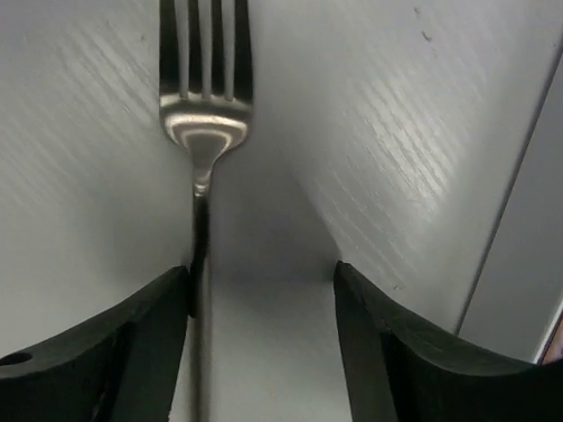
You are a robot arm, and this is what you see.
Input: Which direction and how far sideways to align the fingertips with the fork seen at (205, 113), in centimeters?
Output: 1.5 centimeters left.
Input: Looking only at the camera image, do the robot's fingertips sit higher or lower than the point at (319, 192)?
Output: Lower.
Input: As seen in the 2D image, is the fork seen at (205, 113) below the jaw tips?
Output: No.
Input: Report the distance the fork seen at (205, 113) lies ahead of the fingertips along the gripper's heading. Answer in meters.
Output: 0.020 meters.
